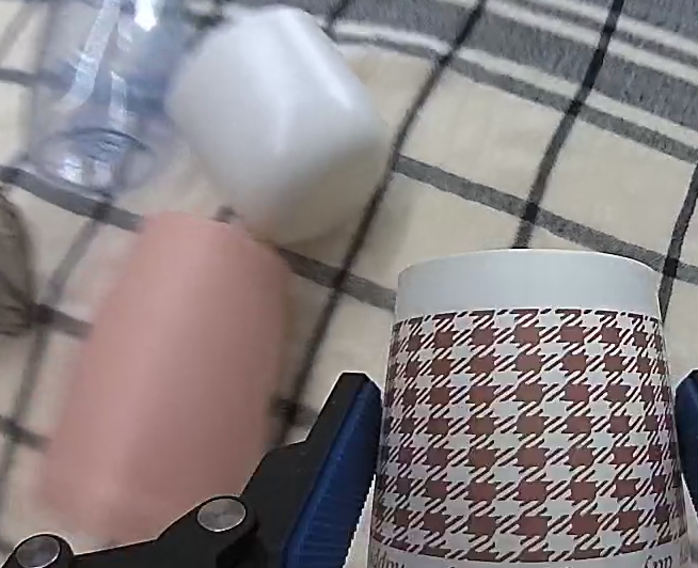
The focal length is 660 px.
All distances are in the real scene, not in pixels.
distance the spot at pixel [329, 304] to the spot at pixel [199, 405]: 7.8 cm
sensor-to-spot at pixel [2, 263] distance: 24.1 cm
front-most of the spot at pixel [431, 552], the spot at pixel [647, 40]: the spot at pixel [431, 552]
